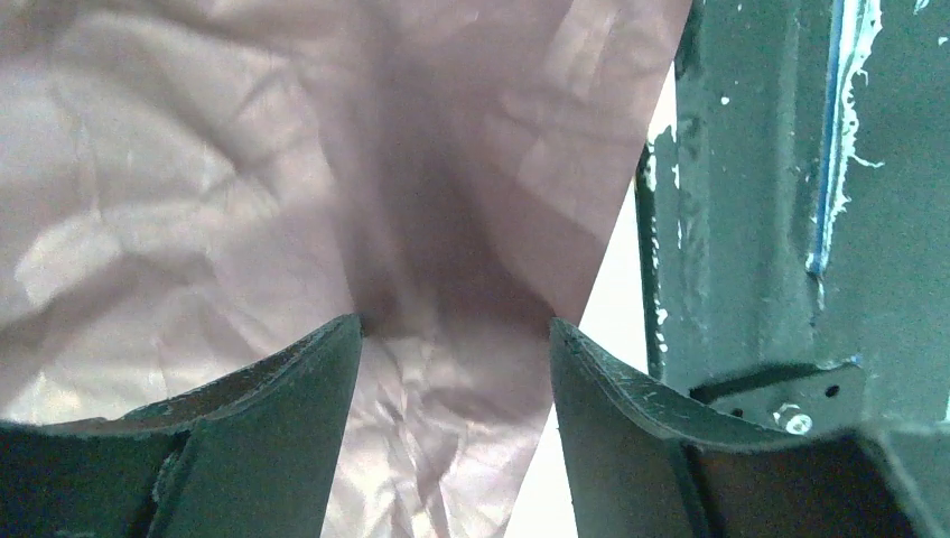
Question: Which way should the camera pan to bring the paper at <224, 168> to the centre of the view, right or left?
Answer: left

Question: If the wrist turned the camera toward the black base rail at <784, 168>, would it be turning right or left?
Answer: right

